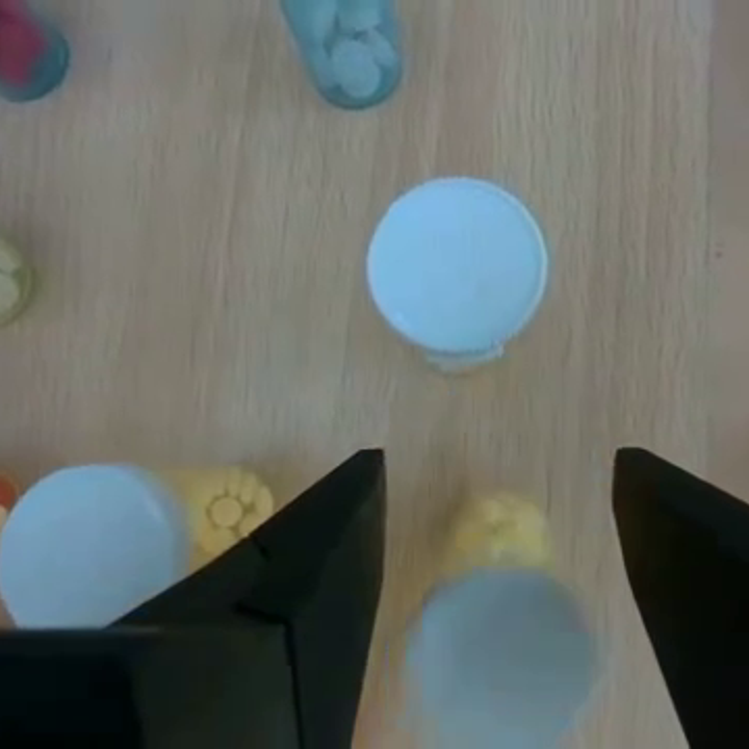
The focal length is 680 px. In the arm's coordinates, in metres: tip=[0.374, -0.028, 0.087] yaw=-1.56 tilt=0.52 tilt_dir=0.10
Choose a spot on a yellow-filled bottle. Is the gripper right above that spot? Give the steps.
Yellow-filled bottle: pixel (498, 623)
Going straight down, the gripper lands at: (506, 482)
Error right in the image ≈ -0.003 m
Error up in the image ≈ -0.019 m
Image right, in the arm's axes = (cos(yaw), sin(yaw)) = (cos(-1.56), sin(-1.56)) = (0.011, -1.000)
Image up, in the arm's axes = (-sin(yaw), cos(yaw)) = (1.000, 0.011)
Move = error right · image right + error up · image up = -0.003 · (0.011, -1.000) + (-0.019) · (1.000, 0.011) = (-0.019, 0.003) m
New position = tip + move = (0.374, -0.028) + (-0.019, 0.003) = (0.355, -0.025) m
Distance to move = √((-0.019)² + 0.003²) = 0.019 m
Lined up (within 0.02 m)? 0.019 < 0.02, so yes
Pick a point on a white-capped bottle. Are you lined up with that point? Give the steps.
White-capped bottle: pixel (456, 265)
Going straight down, the gripper lands at: (506, 482)
Error right in the image ≈ -0.009 m
Error up in the image ≈ 0.031 m
Image right, in the arm's axes = (cos(yaw), sin(yaw)) = (cos(-1.56), sin(-1.56)) = (0.011, -1.000)
Image up, in the arm's axes = (-sin(yaw), cos(yaw)) = (1.000, 0.011)
Move = error right · image right + error up · image up = -0.009 · (0.011, -1.000) + 0.031 · (1.000, 0.011) = (0.031, 0.009) m
New position = tip + move = (0.374, -0.028) + (0.031, 0.009) = (0.405, -0.019) m
Distance to move = √(0.031² + 0.009²) = 0.032 m
Lined up (within 0.02 m)? 0.032 ≥ 0.02, so no
